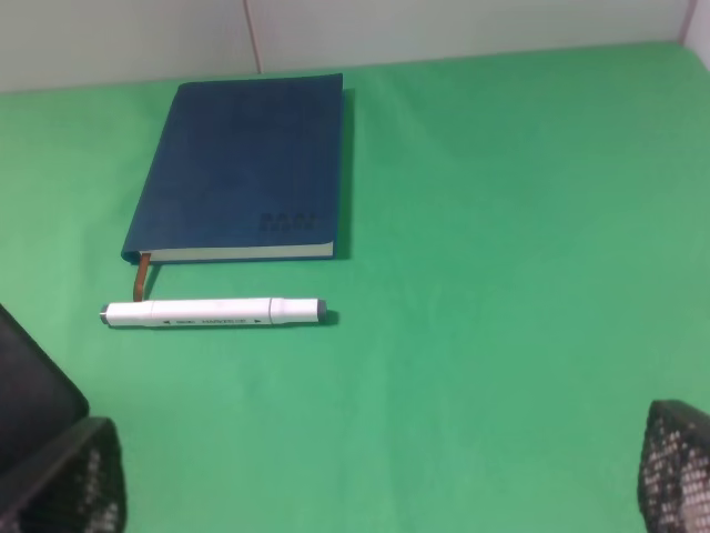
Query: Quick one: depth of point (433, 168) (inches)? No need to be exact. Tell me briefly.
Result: About 22 inches.
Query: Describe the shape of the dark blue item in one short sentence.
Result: It is a flat rectangular block.
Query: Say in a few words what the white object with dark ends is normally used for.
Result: Writing or drawing
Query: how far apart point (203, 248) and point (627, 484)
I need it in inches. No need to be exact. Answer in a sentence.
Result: My estimate is 12 inches.
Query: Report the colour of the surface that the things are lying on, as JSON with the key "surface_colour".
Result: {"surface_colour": "green"}
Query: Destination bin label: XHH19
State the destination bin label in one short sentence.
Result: The destination bin label is XHH19.
